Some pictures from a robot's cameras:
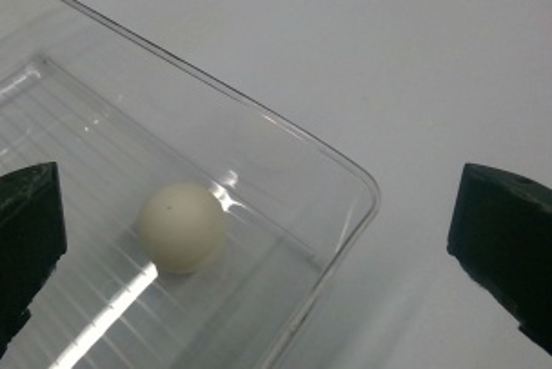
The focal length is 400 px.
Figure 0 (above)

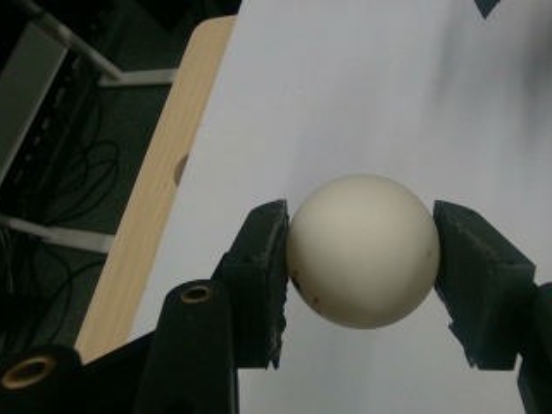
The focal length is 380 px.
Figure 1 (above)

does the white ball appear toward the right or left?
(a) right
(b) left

a

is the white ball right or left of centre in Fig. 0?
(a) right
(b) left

b

